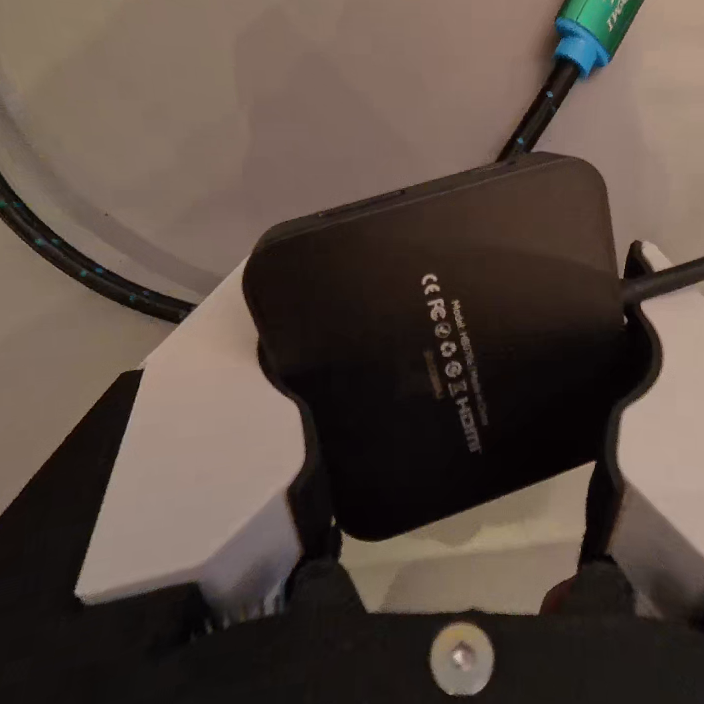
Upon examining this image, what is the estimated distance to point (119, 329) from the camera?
18.2cm

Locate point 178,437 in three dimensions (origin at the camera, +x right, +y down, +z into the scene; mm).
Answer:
(-23, 11, 85)

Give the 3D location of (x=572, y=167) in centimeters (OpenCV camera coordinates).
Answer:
(3.8, -3.1, 8.2)

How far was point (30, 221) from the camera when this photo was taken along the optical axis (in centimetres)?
16.9

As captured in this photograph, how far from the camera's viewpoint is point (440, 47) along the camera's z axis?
0.459ft

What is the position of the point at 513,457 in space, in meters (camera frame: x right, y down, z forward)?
(0.032, 0.019, 0.100)

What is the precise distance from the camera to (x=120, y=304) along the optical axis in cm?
17.3

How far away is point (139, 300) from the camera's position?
0.17 m

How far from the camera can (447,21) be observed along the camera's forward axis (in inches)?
5.42

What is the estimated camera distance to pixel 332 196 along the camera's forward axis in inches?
6.20

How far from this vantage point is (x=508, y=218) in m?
0.09

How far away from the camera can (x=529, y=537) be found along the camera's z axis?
0.566 feet
